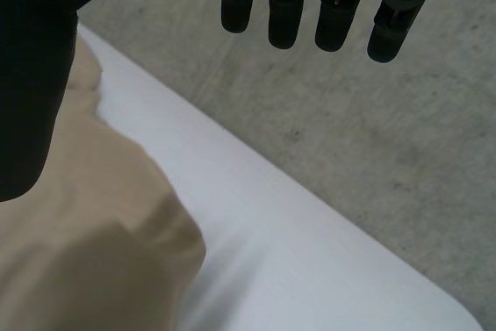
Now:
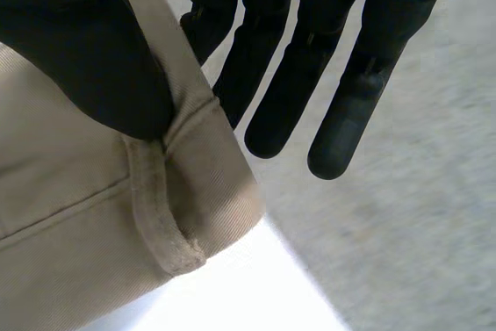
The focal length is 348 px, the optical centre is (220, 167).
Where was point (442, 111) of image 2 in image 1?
[451, 40]
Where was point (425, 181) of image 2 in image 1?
[457, 109]
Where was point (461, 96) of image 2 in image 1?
[464, 19]
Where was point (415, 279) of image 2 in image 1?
[480, 207]
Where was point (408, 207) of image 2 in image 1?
[449, 139]
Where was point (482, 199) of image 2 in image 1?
out of view
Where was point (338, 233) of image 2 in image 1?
[389, 187]
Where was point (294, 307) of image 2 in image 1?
[374, 266]
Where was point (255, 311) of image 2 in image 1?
[342, 272]
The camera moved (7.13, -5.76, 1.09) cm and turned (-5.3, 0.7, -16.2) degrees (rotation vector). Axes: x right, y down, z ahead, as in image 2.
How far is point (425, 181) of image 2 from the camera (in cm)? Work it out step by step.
In image 1: (457, 109)
Lens distortion: small
Corrected for the turn = (457, 109) rotated by (5.3, -0.7, 16.2) degrees = (465, 145)
Disparity in x = 465 − 425 = 40 px
Pixels from centre = 465 − 220 = 245 px
Depth = (focal length × move right − pixels from centre × move ahead) ÷ disparity = (348 × 7.13 − 245 × 1.09) ÷ 40 = (2481.24 − 267.05) ÷ 40 = 2214.19 ÷ 40 = 55.4 cm
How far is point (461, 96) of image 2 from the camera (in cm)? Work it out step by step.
In image 1: (464, 19)
Lens distortion: small
Corrected for the turn = (464, 19) rotated by (5.3, -0.7, 16.2) degrees = (503, 58)
Disparity in x = 503 − 461 = 42 px
Pixels from centre = 503 − 220 = 283 px
Depth = (focal length × move right − pixels from centre × move ahead) ÷ disparity = (348 × 7.13 − 283 × 1.09) ÷ 42 = (2481.24 − 308.47) ÷ 42 = 2172.77 ÷ 42 = 51.7 cm
